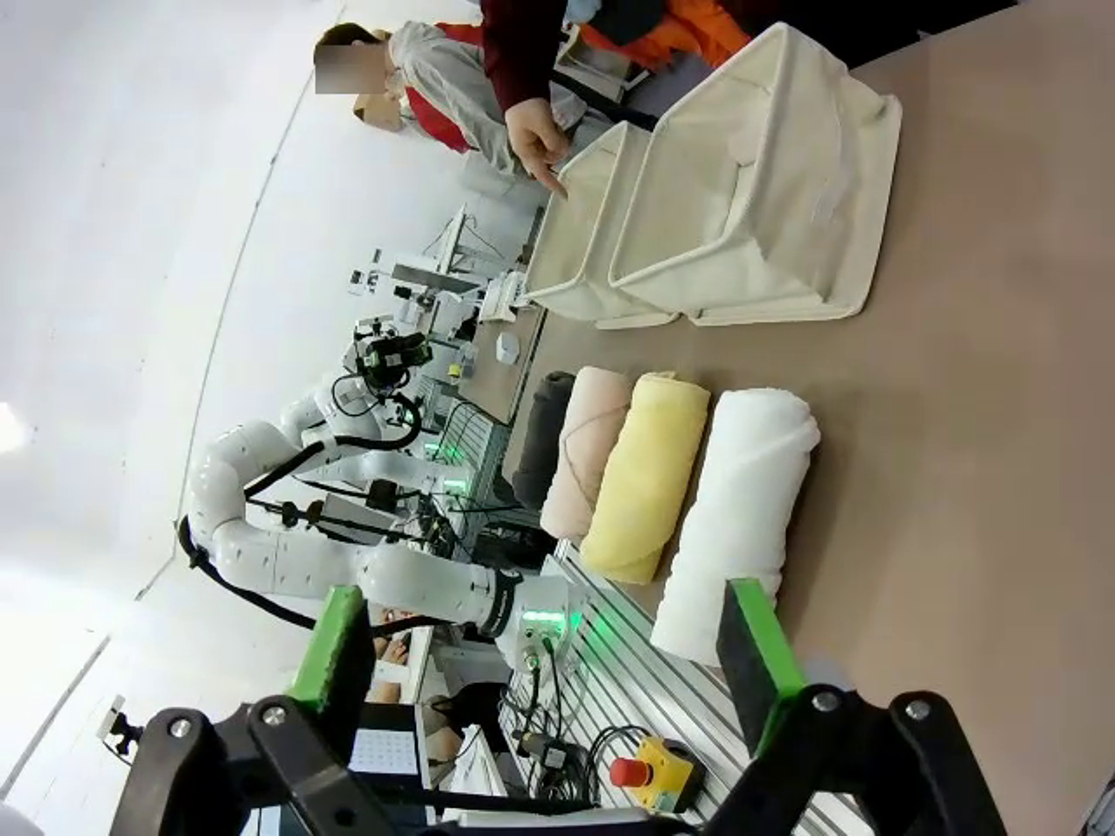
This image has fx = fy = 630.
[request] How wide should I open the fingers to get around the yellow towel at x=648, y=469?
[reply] About 0.086 m
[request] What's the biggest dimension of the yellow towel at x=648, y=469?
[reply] About 0.207 m
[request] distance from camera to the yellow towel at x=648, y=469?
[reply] About 0.615 m
